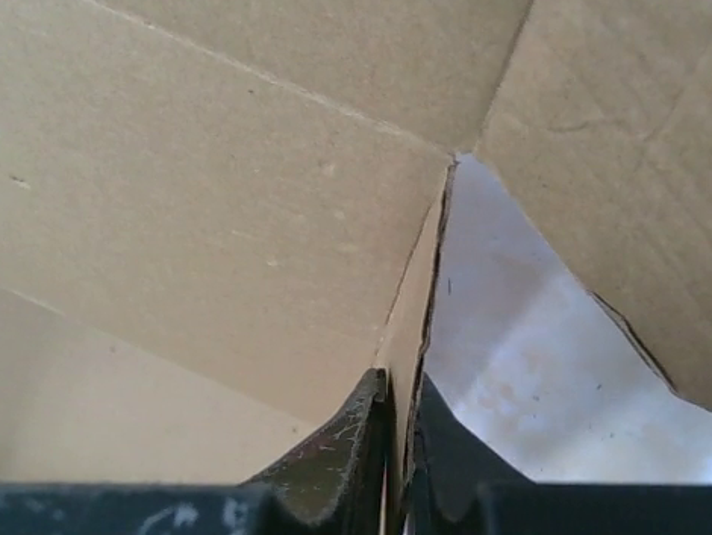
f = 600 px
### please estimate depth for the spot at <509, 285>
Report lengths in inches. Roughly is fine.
11 inches

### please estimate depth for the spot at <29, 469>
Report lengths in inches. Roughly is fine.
13 inches

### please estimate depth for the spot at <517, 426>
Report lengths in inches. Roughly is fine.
10 inches

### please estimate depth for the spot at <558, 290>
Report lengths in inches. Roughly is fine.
10 inches

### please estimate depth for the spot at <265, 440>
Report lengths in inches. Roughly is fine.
12 inches

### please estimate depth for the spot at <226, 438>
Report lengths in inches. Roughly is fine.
12 inches

